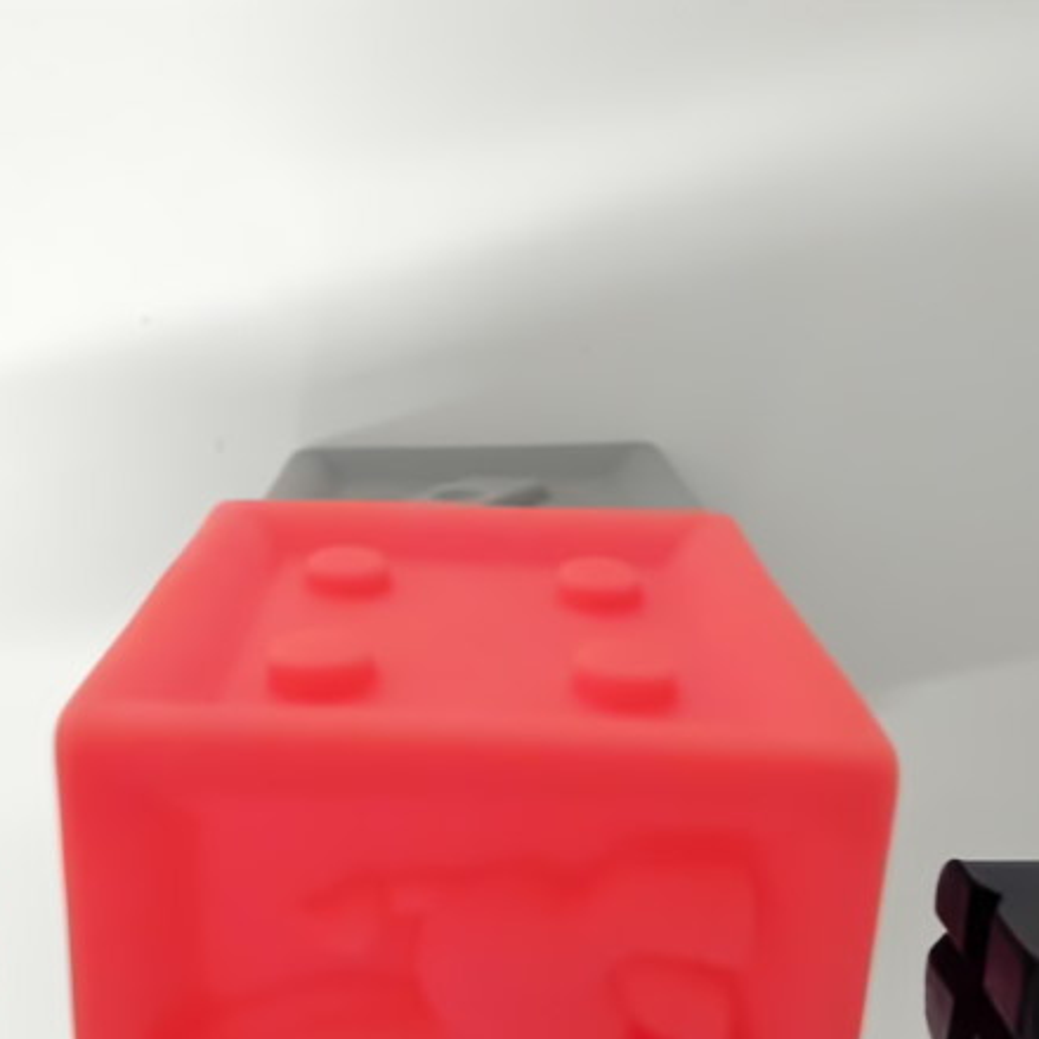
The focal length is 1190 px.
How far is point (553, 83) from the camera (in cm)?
16.3
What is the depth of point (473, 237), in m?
0.169
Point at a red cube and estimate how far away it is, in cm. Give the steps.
Position in the image: (478, 815)
Endpoints: (64, 818), (889, 818)
Size in pixels = 889 - 64 = 825 px
Real size ≈ 5.4 cm
Distance = focal length · real size / size in pixels = 1190 · 5.4 / 825 = 7.8 cm
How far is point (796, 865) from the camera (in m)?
0.079
